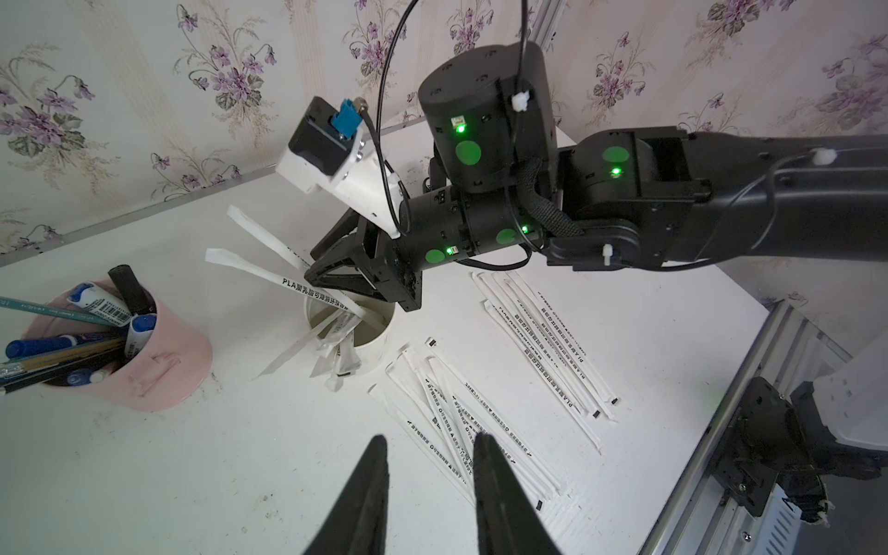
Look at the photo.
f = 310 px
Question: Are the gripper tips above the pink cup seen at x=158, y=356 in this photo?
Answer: No.

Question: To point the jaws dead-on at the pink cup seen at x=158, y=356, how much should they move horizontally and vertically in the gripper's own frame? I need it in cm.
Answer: Move 25.3 centimeters left and 10.1 centimeters down.

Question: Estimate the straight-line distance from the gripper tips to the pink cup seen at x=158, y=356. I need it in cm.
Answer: 31.5 centimeters away.

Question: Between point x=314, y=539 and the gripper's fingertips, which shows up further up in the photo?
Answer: In the photo, the gripper's fingertips appear further up.

